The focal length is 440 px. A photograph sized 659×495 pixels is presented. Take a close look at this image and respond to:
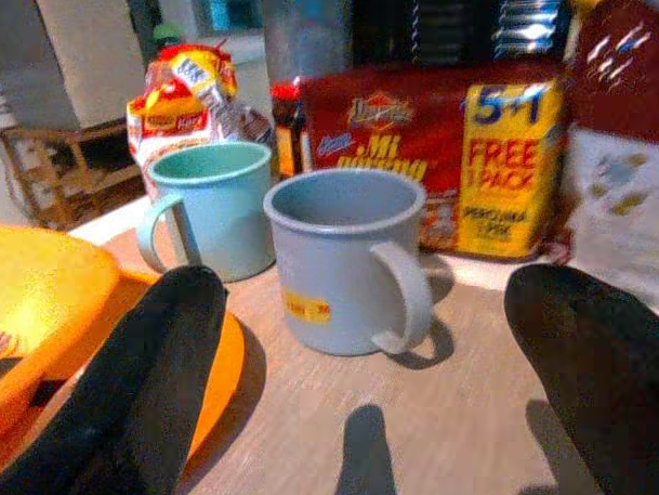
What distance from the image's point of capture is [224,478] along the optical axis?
0.586 ft

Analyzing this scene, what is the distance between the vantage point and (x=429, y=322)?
203 millimetres

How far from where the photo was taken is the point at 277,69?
431 millimetres

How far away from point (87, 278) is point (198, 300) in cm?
15.9

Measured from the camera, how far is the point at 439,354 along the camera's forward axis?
0.758 ft

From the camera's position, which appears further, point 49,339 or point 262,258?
point 262,258

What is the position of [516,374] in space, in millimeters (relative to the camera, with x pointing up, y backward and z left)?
(-62, -215, -92)

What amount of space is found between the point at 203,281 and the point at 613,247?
23.7cm

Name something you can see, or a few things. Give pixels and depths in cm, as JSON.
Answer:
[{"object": "grey mug", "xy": [345, 257], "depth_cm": 20.7}]

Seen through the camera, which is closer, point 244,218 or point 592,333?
point 592,333

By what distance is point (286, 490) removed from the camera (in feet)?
0.56

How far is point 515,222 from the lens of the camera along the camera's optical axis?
283mm

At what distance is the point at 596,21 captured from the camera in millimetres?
227

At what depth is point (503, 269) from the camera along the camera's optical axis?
297 mm

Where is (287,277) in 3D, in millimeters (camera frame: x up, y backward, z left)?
(-16, -231, 22)

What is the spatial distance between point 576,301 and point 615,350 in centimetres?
1.2

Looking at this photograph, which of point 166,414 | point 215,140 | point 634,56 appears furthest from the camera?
point 215,140

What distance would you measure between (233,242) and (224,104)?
0.17 meters
